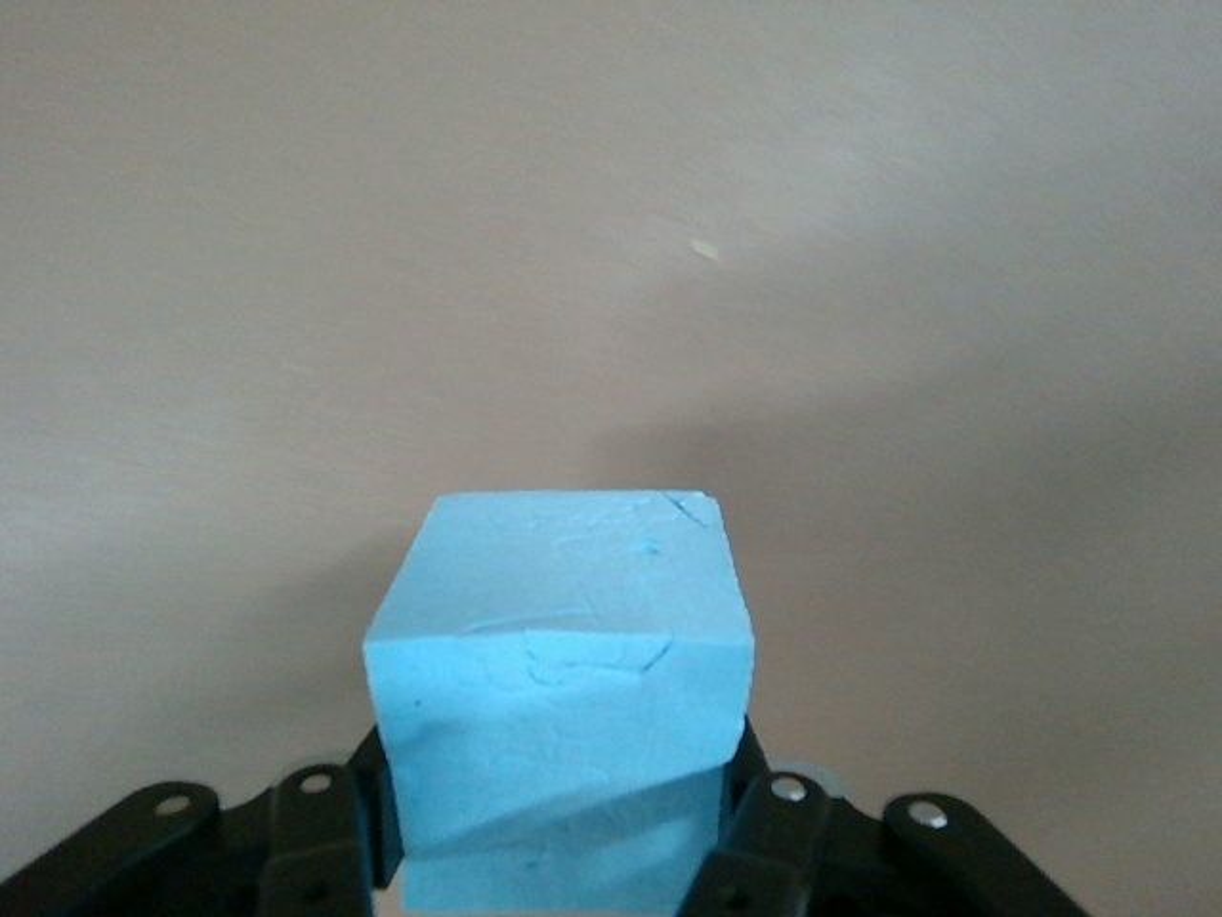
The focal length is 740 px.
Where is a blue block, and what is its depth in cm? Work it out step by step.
Position in the image: (558, 644)
Endpoints: (373, 701), (745, 701)
Apparent span = 745 - 373 = 372 px
True span: about 6.0 cm
Depth = focal length * true span / apparent span = 740 * 6.0 / 372 = 11.9 cm
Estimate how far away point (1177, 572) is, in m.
0.30
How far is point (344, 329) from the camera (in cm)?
25.1
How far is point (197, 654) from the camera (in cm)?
25.4
